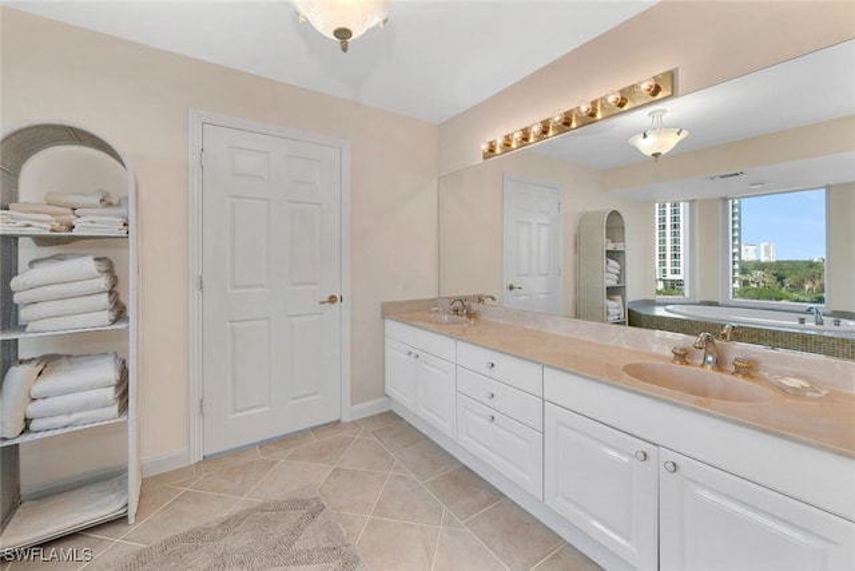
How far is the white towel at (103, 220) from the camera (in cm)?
163.8
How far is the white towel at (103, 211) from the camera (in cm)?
171.4
